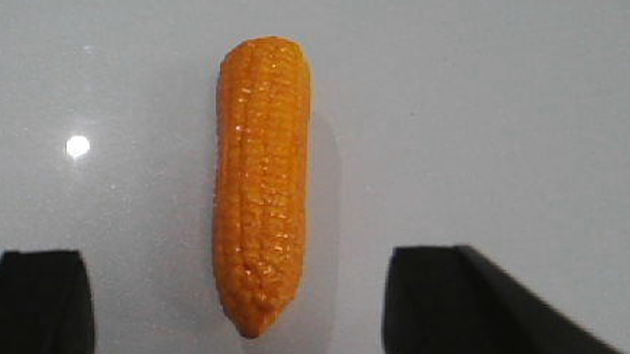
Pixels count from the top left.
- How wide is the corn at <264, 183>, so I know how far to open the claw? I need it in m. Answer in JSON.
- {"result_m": 0.038}
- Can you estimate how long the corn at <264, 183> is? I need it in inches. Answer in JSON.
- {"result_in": 5.2}
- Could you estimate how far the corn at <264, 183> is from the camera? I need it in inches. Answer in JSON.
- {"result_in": 11.5}
